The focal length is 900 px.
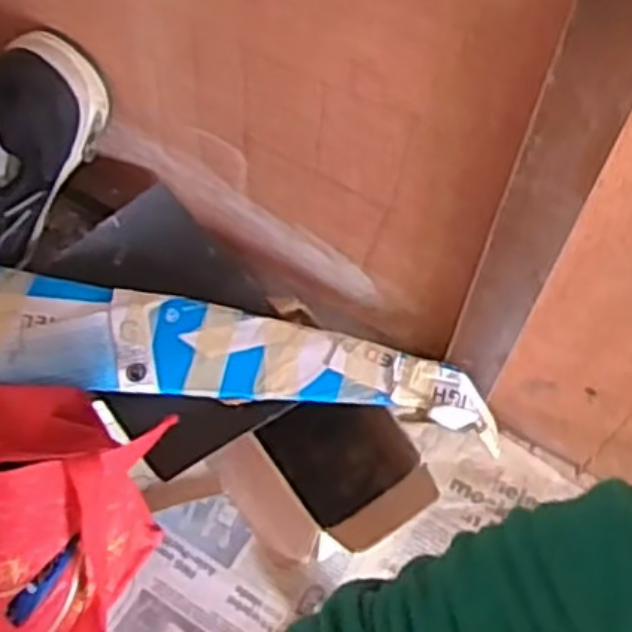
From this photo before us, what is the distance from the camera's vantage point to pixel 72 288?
714 mm

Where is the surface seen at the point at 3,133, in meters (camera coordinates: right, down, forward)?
(-0.211, -0.123, 0.609)

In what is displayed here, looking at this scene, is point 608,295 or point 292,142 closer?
point 608,295

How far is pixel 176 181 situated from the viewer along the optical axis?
2.406 feet

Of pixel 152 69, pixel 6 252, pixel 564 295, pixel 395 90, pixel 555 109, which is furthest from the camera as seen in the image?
pixel 6 252

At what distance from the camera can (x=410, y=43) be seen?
0.461 meters

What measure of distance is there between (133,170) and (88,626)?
1.279ft

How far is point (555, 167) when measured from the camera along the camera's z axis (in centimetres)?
44.6

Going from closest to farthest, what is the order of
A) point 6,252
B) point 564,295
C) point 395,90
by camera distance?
point 395,90, point 564,295, point 6,252

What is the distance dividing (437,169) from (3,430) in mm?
303

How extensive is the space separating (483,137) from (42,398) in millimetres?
318

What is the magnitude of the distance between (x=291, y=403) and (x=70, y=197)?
27.4cm

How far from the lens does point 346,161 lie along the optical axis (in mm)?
583

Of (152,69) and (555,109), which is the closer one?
(555,109)

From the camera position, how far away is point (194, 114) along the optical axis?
63.0 cm

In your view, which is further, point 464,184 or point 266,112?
point 266,112

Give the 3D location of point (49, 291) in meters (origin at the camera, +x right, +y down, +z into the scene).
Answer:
(-0.205, -0.019, 0.702)

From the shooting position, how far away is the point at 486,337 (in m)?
0.609

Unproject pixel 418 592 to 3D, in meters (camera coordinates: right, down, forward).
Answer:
(0.029, 0.078, 0.260)

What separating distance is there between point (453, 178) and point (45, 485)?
29.6cm

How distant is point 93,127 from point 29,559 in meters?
0.309

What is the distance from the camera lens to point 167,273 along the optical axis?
2.421 feet

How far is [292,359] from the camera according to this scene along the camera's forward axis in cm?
64.9
